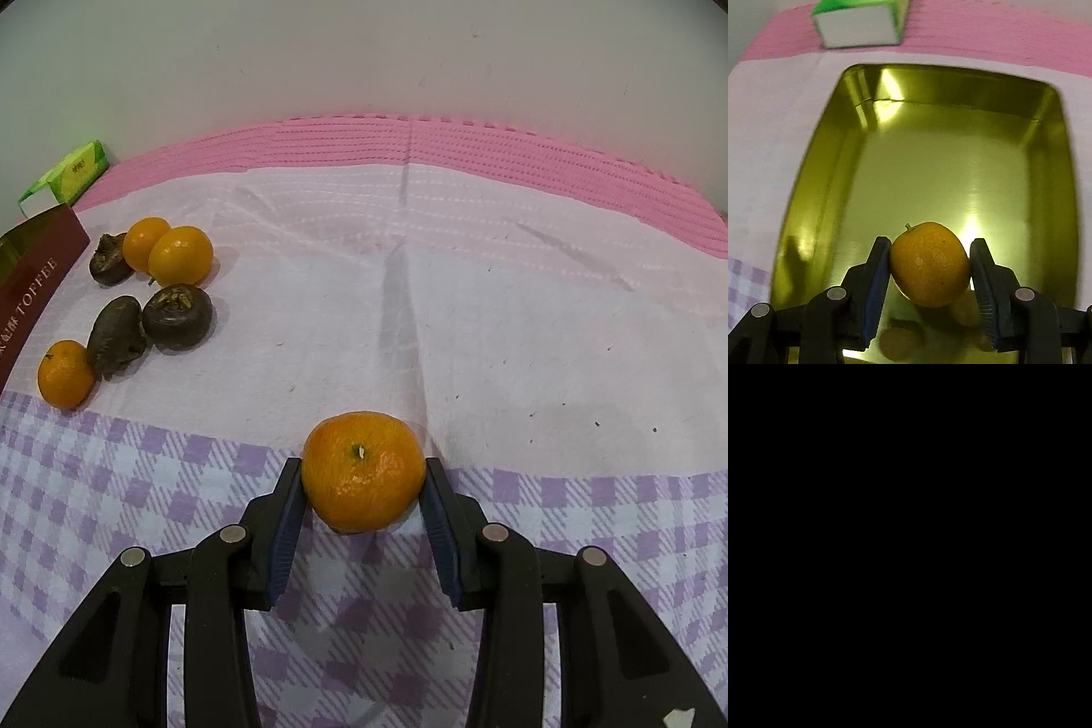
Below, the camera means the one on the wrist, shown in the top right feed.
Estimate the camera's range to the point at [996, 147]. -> Approx. 205 millimeters.
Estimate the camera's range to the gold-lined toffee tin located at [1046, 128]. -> Approx. 195 millimeters.
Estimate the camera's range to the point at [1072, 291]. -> Approx. 120 millimeters.
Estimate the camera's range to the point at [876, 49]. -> Approx. 272 millimeters.
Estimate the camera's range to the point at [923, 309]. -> Approx. 161 millimeters.
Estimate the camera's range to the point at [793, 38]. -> Approx. 305 millimeters.
